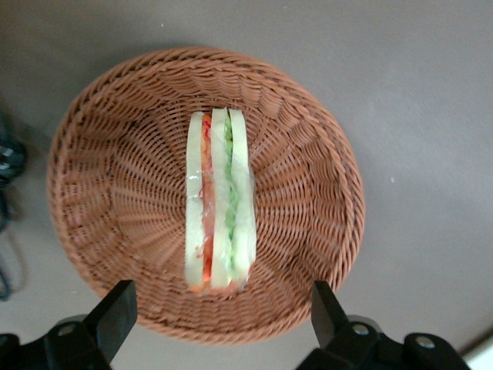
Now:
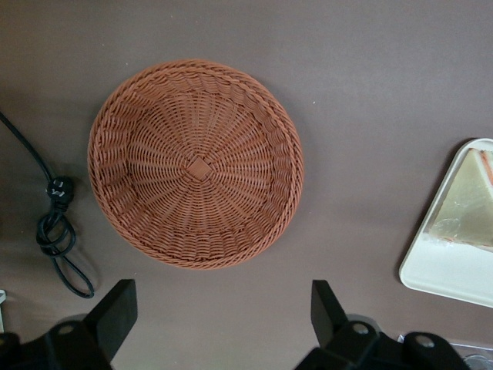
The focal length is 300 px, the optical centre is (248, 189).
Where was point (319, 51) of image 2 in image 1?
[432, 117]
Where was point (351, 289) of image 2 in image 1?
out of view
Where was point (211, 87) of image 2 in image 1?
[270, 109]
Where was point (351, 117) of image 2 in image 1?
[430, 216]
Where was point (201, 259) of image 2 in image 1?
[164, 321]
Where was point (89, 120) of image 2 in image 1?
[80, 81]
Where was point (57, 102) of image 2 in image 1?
[41, 38]
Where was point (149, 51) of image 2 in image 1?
[201, 21]
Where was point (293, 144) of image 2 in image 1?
[351, 234]
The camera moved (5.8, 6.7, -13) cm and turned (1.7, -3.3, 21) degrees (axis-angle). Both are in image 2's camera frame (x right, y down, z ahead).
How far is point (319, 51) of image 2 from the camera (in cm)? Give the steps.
Match in image 1: (432, 117)
Lens distortion: small
Without the rotation = (432, 117) rotated by (-1.7, 3.3, -21) degrees = (416, 58)
Disparity in x = 416 - 319 = 97 px
Pixels from centre = 416 - 248 = 168 px
Depth = (focal length × move right - pixels from centre × move ahead) / disparity = (300 × 5.8 - 168 × (-13)) / 97 = (1740 - (-2184)) / 97 = 3924 / 97 = 40.5 cm
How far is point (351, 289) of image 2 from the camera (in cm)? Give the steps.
Match in image 1: out of view, so can't triangulate
Depth ≈ 52.6 cm
